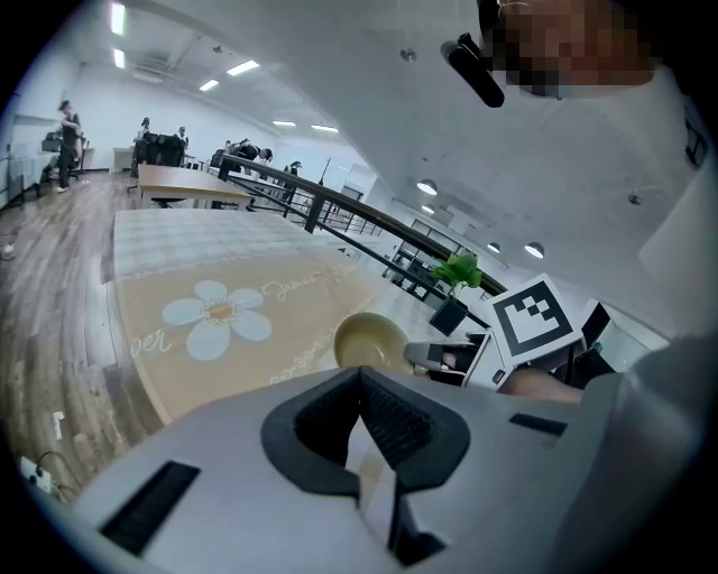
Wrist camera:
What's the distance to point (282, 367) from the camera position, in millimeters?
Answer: That's 224 mm.
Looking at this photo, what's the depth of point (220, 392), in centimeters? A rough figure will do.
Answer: Depth: 15 cm.
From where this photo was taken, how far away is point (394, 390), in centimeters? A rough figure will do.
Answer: I'd estimate 8 cm.
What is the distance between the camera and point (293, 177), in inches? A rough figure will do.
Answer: It's roughly 42 in from the lens.
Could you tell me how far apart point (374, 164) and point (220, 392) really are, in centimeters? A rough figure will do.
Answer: It's about 499 cm.
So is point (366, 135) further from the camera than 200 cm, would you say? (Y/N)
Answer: Y
